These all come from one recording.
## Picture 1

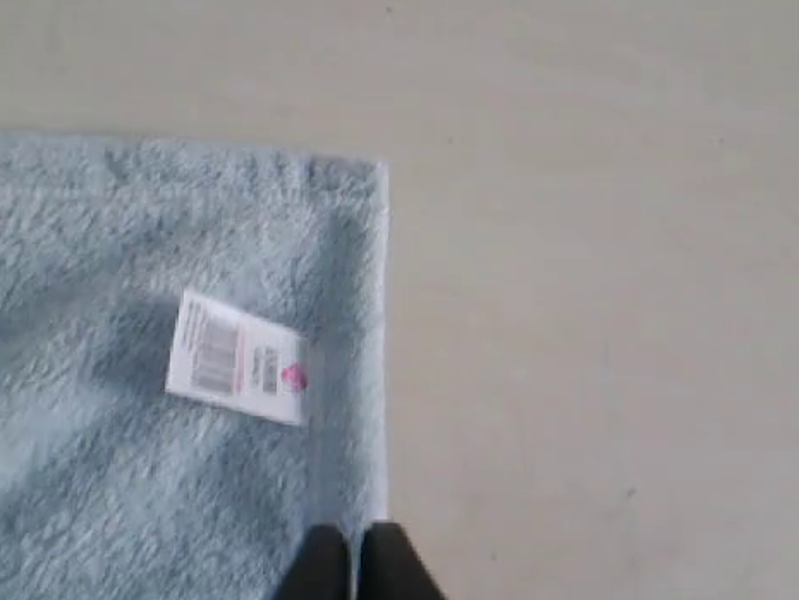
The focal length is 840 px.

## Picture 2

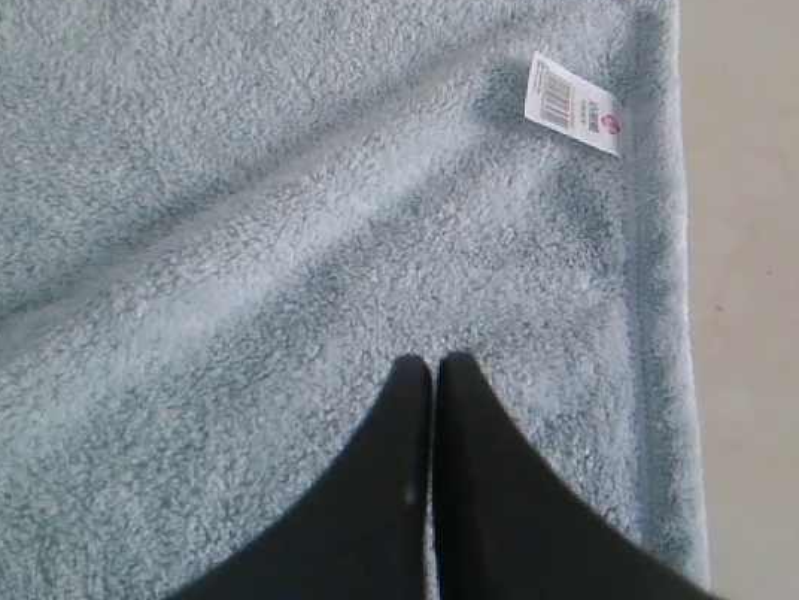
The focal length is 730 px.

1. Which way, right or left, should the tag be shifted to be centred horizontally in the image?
left
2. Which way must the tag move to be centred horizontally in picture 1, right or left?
right
